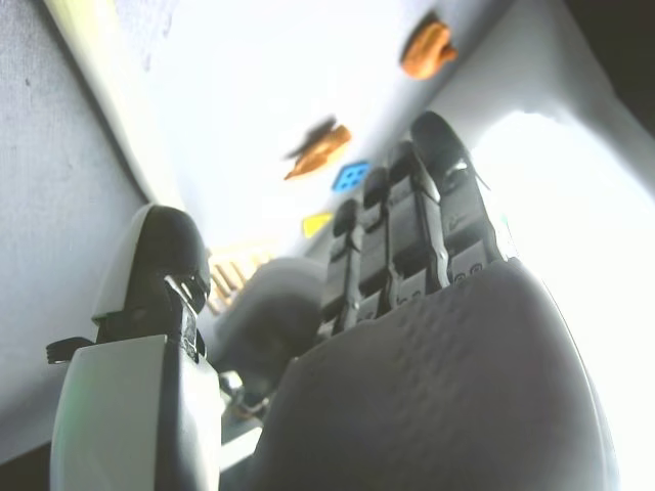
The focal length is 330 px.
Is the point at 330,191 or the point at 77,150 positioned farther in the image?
the point at 330,191

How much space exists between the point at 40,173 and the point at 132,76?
0.280 ft

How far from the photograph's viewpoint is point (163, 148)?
22.2cm

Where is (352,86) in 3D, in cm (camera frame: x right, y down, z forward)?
(0.5, -14.7, 29.0)

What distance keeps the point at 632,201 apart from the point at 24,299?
54.7 centimetres

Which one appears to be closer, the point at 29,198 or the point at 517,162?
the point at 29,198

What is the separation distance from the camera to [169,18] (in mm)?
164

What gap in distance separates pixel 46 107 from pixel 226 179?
136 mm

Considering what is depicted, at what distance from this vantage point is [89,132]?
0.189 m

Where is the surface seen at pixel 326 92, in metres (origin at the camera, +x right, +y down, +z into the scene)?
(-0.017, -0.136, 0.278)

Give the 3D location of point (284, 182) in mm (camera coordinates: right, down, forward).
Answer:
(-67, -77, 353)

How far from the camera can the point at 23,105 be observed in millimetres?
158

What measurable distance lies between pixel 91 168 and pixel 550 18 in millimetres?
429

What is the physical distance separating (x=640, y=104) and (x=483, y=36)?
179mm

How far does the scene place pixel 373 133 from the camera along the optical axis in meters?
0.376

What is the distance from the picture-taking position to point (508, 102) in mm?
347

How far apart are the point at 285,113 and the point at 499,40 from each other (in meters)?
0.245

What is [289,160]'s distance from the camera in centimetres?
32.4

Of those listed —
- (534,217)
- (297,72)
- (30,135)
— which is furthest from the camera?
(534,217)

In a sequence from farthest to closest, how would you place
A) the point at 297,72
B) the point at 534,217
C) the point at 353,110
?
the point at 534,217, the point at 353,110, the point at 297,72

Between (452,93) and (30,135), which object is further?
(452,93)

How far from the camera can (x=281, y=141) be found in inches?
11.62

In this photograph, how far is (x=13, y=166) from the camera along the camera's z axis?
17.9 centimetres
